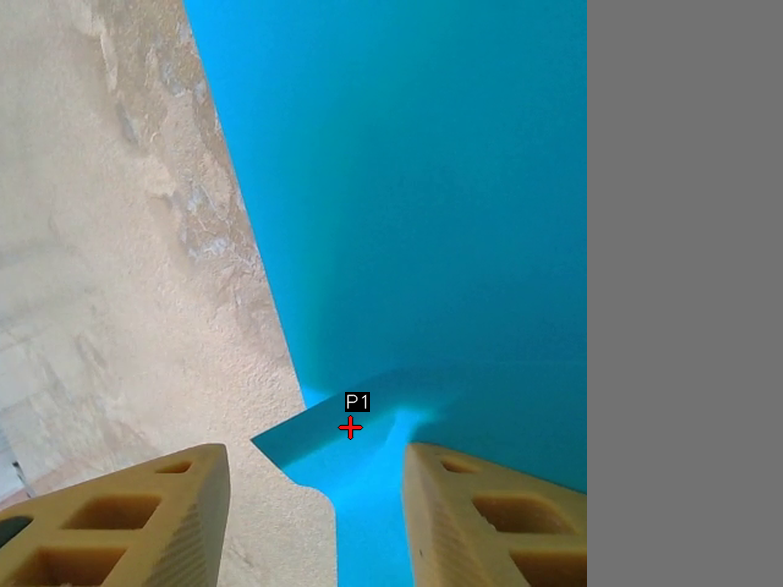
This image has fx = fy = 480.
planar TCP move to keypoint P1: Right: 1 cm, up: 1 cm.
